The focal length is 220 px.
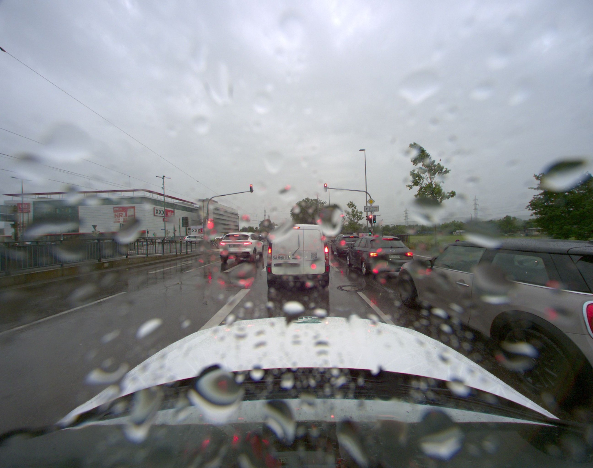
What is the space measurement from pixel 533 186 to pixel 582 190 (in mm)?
4531

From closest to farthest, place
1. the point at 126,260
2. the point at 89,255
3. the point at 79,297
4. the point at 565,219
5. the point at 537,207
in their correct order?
the point at 79,297, the point at 89,255, the point at 126,260, the point at 565,219, the point at 537,207

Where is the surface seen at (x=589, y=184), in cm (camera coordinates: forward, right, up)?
(2649, 3448, 567)

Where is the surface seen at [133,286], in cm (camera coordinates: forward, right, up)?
(1106, -832, -267)

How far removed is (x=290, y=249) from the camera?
589cm

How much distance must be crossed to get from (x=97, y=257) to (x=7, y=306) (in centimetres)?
315

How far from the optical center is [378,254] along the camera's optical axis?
290 inches

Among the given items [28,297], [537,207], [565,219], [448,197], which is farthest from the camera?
[537,207]

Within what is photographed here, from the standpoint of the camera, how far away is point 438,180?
17088mm

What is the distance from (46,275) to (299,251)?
843cm

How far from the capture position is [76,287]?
811 cm

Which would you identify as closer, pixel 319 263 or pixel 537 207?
pixel 319 263

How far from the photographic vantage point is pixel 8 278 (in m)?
6.30

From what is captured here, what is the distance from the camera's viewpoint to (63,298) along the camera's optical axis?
25.4ft

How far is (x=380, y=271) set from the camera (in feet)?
23.7

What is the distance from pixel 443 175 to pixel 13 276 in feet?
71.2

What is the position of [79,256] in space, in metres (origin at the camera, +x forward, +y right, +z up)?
(8.49, -8.44, -0.90)

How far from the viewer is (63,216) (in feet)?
62.9

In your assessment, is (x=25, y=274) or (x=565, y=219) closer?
(x=25, y=274)

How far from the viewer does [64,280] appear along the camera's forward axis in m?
7.31

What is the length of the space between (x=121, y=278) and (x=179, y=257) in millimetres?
4332

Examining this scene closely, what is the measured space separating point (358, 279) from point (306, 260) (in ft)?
8.22

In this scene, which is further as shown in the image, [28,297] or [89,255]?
[89,255]
